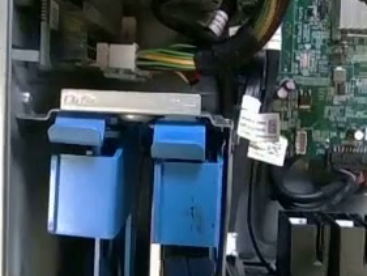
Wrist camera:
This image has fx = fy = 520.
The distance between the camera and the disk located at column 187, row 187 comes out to 16.1 cm.
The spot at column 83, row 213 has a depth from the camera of 16.4 cm.
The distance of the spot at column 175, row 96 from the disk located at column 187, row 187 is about 2.9 cm.
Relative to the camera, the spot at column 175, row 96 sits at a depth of 16.0 cm.
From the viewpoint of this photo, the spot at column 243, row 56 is 22.7 cm away.
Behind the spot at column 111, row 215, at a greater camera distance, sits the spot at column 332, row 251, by 6.5 cm.
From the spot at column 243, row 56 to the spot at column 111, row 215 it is 10.0 cm.
